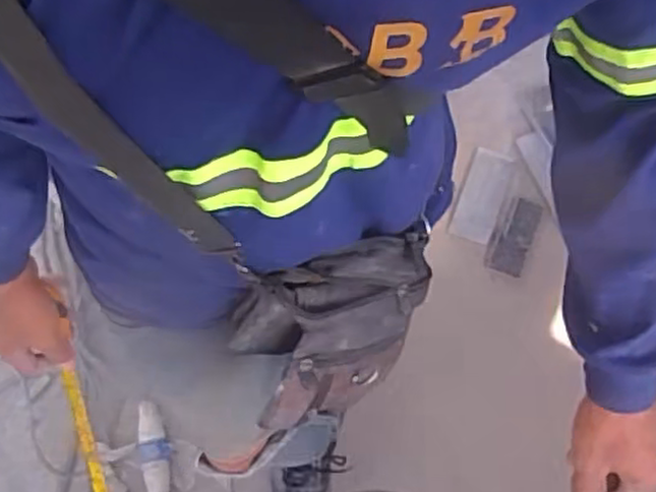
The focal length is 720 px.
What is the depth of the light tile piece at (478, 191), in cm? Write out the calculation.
Edges: (500, 153), (465, 240)
Actual size ≈ 19.7 cm
Size in the image = √((500 − 465)² + (240 − 153)²) = 94 px
Depth = focal length × actual size / size in the image = 720 × 19.7 / 94 = 150.9 cm
